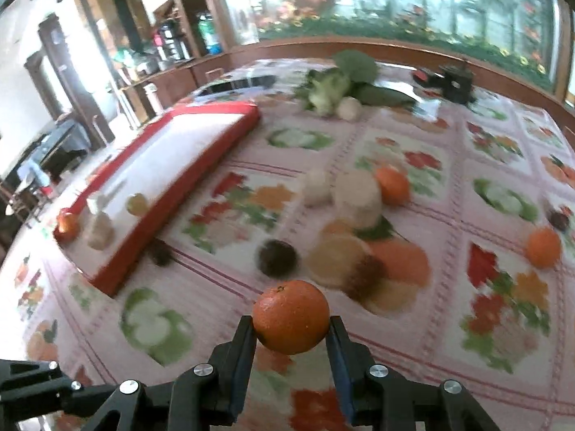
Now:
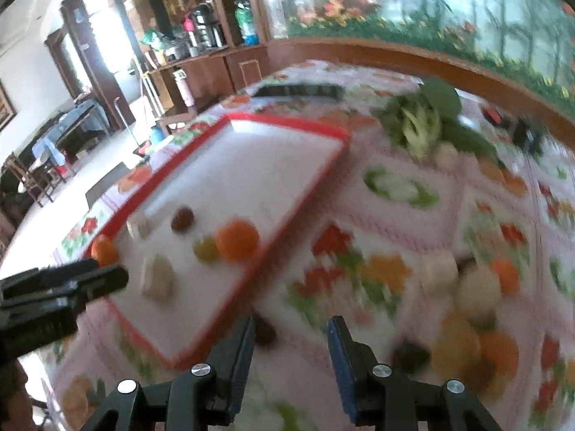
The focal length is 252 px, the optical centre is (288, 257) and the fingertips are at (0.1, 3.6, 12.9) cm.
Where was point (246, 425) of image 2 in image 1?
[141, 332]
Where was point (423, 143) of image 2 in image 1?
[325, 101]
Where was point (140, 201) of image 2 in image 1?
[100, 185]
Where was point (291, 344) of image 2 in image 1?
[180, 262]
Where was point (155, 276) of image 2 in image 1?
[98, 230]
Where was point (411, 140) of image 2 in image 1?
[315, 101]
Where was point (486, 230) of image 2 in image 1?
[384, 158]
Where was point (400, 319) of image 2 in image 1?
[276, 232]
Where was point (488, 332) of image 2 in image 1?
[380, 239]
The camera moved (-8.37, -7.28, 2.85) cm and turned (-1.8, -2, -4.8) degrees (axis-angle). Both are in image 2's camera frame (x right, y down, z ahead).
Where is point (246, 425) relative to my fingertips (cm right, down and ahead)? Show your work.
Match in image 1: (141, 332)
Lens distortion: too large to triangulate
Estimated depth ≈ 14.5 cm
Right of the camera ≈ -2.9 cm
Down from the camera ≈ 11.6 cm
From the fingertips = (right, down, depth) - fingertips = (-2.9, 11.6, 14.5) - (0.1, 3.6, 12.9) = (-3.0, 8.0, 1.6) cm
Between the fingers? no
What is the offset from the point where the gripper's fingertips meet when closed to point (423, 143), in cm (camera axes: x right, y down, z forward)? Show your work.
Match in image 1: (325, 101)
Lens distortion: too large to triangulate
Estimated depth ≈ 23.6 cm
Right of the camera ≈ 15.5 cm
Down from the camera ≈ -13.1 cm
From the fingertips = (right, down, depth) - fingertips = (15.5, -13.1, 23.6) - (0.1, 3.6, 12.9) = (15.4, -16.7, 10.7) cm
Between the fingers? no
